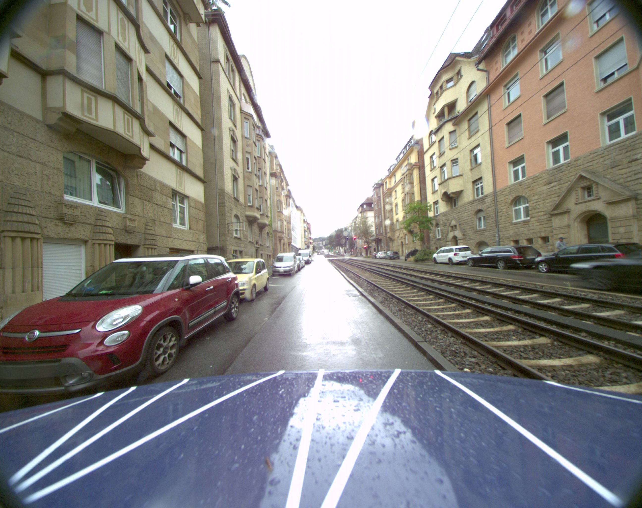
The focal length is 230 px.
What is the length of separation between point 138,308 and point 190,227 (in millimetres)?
10173

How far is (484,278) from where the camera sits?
419 inches

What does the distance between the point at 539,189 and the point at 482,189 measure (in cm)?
863

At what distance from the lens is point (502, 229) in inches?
790

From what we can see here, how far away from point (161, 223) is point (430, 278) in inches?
549

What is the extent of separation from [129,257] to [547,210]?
2456 cm

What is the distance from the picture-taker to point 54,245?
5912 millimetres

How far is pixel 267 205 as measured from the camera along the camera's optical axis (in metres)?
26.5

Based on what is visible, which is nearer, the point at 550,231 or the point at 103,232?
the point at 103,232

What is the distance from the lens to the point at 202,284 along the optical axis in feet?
14.3

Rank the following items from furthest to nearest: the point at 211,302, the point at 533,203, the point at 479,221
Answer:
1. the point at 479,221
2. the point at 533,203
3. the point at 211,302

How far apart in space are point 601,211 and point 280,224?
33485mm

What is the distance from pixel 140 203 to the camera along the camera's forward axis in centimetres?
866

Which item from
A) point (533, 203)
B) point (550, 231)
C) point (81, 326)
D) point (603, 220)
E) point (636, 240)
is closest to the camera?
point (81, 326)

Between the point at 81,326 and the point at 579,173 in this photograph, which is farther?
the point at 579,173

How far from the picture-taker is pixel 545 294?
740 centimetres

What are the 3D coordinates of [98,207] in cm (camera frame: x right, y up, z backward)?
(-723, 158, -730)

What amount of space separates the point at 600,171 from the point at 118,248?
2407 cm

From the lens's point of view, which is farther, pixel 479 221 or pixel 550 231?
pixel 479 221

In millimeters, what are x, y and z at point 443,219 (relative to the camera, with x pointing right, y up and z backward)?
(15924, 4841, -29701)

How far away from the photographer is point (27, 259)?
5.11m

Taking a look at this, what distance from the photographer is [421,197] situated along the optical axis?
36.8m

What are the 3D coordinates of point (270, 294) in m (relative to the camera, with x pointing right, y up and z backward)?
(-2.28, -1.66, -9.83)
